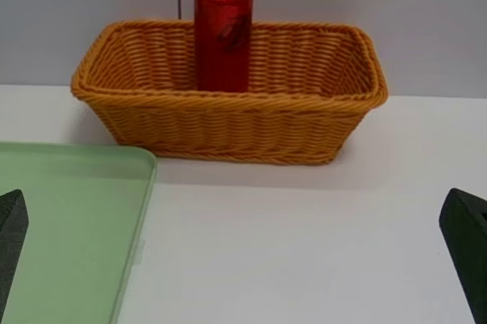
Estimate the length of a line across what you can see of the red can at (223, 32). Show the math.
True size ≈ 5.4 cm
Edge pixels: (194, 31), (250, 33)
Size in pixels = √((250 − 194)² + (33 − 31)²) = 56 px
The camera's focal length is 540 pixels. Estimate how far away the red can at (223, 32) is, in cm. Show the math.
Depth = focal length × true size ÷ size in pixels = 540 × 5.4 ÷ 56 = 52.1 cm
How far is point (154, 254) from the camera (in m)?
0.458
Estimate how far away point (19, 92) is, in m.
0.693
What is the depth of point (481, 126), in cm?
61.3
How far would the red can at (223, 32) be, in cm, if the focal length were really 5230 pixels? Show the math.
Depth = focal length × true size ÷ size in pixels = 5230 × 5.4 ÷ 56 = 504.3 cm
